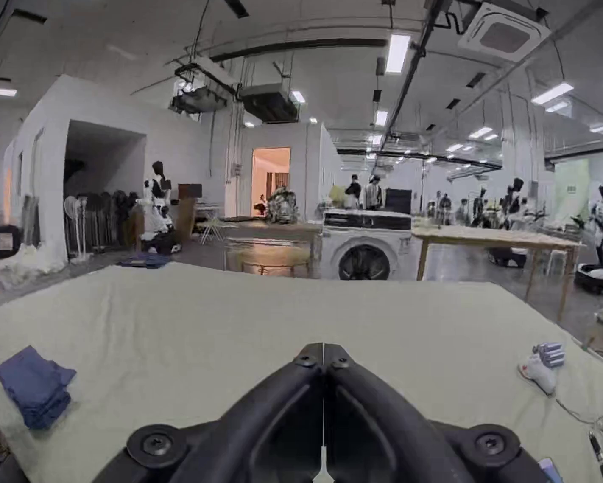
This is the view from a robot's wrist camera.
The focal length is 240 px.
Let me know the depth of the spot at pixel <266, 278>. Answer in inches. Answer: 44.0 in
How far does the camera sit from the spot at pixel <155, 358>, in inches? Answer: 18.6 in
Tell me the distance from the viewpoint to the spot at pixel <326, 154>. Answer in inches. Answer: 282.2 in
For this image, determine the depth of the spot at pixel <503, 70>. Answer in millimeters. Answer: 3987 mm
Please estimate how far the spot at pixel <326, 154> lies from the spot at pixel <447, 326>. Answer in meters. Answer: 7.203 m
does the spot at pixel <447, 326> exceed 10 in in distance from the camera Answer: Yes
